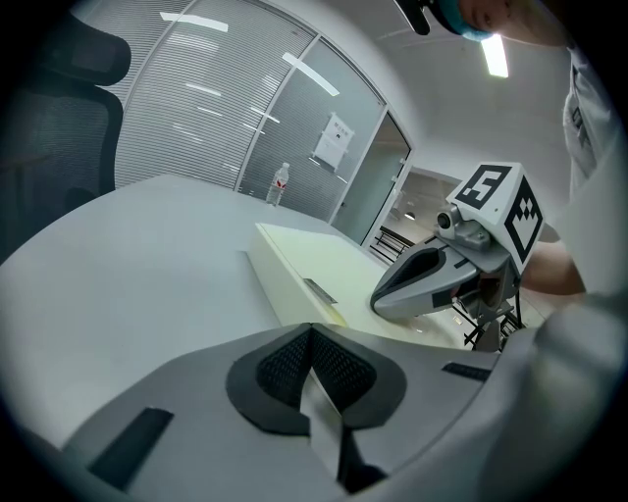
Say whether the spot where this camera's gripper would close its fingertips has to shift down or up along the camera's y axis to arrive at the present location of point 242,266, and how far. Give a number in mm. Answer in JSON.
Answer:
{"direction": "up", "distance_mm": 32}

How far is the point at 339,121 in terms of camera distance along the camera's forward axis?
1.15 meters

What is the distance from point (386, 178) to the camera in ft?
6.61

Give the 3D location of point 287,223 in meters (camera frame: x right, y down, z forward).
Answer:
(-0.097, -0.113, 0.565)

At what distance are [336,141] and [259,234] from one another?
1537 millimetres

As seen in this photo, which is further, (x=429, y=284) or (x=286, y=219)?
(x=286, y=219)

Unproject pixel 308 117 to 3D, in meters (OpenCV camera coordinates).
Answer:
(-0.030, -1.180, 1.031)

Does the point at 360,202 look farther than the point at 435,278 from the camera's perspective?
Yes

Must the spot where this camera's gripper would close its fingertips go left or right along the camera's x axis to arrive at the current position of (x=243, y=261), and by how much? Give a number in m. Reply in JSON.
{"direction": "left", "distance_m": 0.115}

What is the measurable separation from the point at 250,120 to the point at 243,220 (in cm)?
106.1

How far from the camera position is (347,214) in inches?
82.23

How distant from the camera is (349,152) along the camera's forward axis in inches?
54.84

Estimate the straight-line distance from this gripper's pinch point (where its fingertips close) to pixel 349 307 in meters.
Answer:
0.04

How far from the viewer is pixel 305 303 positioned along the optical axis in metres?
0.14

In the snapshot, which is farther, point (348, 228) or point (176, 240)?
point (348, 228)

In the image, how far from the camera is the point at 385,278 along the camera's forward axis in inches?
6.02

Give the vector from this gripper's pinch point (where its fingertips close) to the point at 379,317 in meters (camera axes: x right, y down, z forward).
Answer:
(0.061, 0.014, 0.028)

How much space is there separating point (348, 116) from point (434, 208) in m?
4.35

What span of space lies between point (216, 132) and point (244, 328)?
51.81 inches

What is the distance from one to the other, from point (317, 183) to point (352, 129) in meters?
0.71

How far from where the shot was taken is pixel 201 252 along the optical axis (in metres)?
0.19

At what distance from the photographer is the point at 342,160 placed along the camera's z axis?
140.9cm

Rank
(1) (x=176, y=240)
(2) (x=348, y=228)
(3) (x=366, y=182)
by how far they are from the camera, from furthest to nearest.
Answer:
(2) (x=348, y=228) > (3) (x=366, y=182) > (1) (x=176, y=240)

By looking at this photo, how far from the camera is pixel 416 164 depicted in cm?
191.9

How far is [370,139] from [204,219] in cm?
189.9

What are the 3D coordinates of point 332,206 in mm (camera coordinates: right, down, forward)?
(233, -530, 1669)

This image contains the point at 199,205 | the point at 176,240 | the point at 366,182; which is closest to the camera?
the point at 176,240
